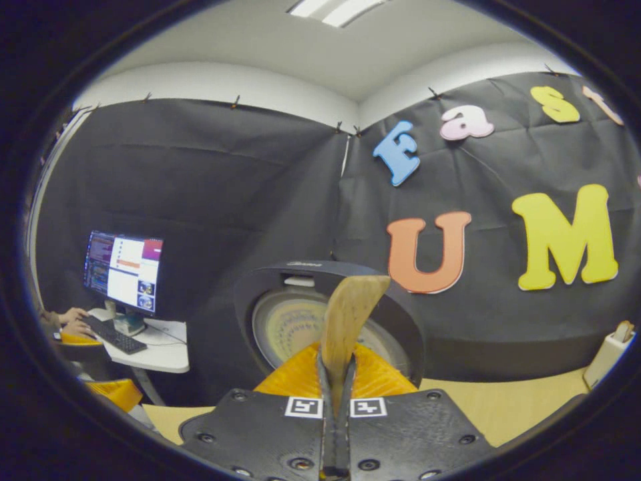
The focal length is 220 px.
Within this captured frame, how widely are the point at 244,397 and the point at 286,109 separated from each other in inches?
82.26

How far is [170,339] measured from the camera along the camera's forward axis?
2.430ft

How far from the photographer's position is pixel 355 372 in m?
0.091

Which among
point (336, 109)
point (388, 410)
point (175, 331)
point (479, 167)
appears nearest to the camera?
point (388, 410)

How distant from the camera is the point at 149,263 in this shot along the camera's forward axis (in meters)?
0.861

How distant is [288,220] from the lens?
3.669ft

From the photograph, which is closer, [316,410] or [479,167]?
[316,410]

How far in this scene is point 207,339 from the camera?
3.090 ft

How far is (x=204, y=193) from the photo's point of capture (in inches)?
42.41

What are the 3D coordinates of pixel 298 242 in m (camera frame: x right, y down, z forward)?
(-0.111, 0.007, 1.097)

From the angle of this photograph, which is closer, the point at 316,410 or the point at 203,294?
the point at 316,410

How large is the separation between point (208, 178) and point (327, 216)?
0.727 metres

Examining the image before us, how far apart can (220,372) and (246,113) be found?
5.856 feet

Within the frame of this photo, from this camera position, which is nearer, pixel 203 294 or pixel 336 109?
pixel 203 294

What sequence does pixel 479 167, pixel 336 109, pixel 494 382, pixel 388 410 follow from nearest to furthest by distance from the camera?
pixel 388 410, pixel 494 382, pixel 479 167, pixel 336 109

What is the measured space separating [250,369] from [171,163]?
1.437 m

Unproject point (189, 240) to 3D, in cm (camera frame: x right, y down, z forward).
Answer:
(-71.2, -1.9, 104.4)

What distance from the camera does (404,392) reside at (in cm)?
6.8

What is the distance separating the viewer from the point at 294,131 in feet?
4.214

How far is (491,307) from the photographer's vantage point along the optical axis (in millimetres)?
465

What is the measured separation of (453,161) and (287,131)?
102.4 cm

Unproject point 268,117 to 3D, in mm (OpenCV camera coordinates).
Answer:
(-358, -935, 1226)

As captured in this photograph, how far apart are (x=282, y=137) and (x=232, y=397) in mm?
1452
